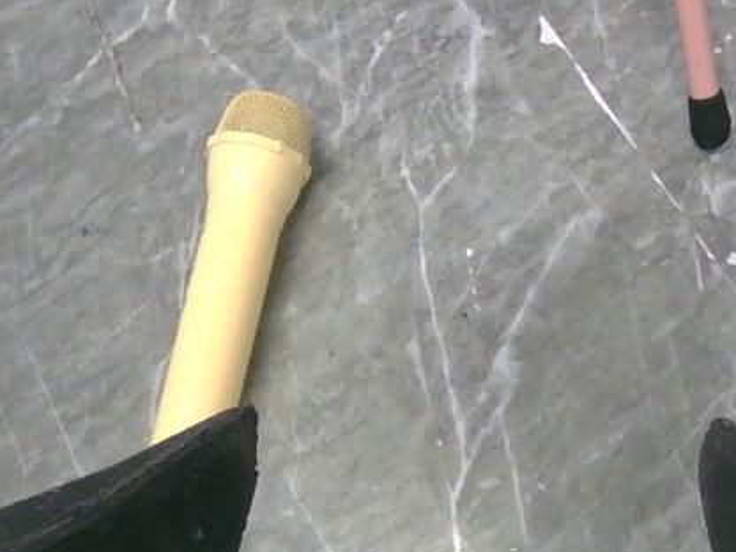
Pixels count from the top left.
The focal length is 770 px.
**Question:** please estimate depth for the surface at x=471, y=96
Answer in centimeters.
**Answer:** 41.4 centimeters from the camera.

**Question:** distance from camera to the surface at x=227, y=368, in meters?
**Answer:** About 0.356 meters.

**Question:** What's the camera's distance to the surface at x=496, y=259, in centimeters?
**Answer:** Roughly 37.3 centimeters.

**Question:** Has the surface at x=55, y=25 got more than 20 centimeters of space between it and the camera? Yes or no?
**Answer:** Yes

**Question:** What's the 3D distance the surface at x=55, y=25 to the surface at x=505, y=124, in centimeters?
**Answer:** It's about 27.9 centimeters.

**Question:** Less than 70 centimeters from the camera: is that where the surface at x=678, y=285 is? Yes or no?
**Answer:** Yes

